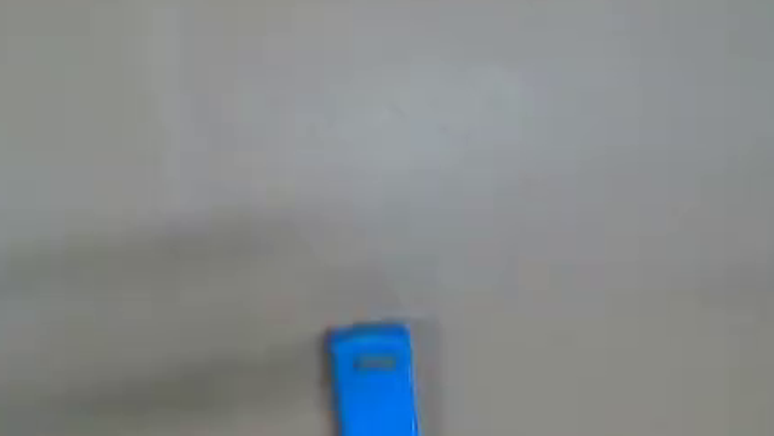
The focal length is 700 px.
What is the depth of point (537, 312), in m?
0.513
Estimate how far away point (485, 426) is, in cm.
52.0
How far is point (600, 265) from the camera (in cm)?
51.5
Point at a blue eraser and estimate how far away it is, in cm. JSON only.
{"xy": [371, 361], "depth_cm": 47.3}
